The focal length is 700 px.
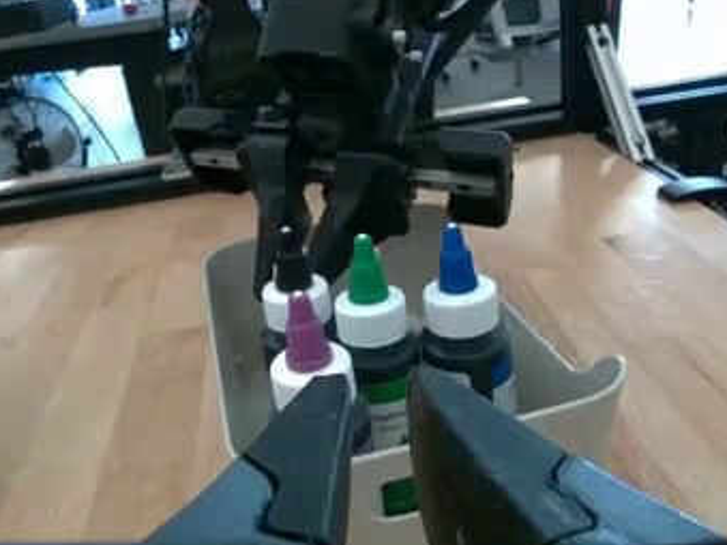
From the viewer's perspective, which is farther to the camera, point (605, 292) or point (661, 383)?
point (605, 292)

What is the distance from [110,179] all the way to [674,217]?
557mm

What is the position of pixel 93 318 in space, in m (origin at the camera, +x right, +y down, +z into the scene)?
(-0.198, 0.034, 0.493)

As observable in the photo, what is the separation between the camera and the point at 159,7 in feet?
3.603

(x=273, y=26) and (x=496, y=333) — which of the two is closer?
(x=496, y=333)

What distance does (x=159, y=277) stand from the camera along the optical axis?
21.49 inches

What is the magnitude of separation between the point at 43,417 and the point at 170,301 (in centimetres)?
13.6

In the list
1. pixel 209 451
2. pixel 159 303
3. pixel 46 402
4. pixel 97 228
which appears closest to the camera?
pixel 209 451

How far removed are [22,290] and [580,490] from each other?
569 mm

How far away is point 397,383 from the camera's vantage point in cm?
26.4

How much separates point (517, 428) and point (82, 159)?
348.9 cm

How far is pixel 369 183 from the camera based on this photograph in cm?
32.9

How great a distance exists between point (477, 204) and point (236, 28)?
1.266 feet

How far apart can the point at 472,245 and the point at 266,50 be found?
0.873 ft

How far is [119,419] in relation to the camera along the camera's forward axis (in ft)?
1.253

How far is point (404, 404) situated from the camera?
26.9 centimetres

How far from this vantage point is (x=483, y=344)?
268 mm

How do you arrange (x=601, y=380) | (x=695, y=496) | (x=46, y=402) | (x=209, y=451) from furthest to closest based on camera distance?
(x=46, y=402)
(x=209, y=451)
(x=695, y=496)
(x=601, y=380)

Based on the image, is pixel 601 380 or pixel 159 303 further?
pixel 159 303

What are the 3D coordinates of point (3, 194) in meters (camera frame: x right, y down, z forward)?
(-0.402, -0.087, 0.743)

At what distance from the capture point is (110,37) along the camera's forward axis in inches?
43.06

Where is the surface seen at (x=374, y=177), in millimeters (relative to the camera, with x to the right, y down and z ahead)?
(4, -45, 329)

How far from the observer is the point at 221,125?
36.5 centimetres
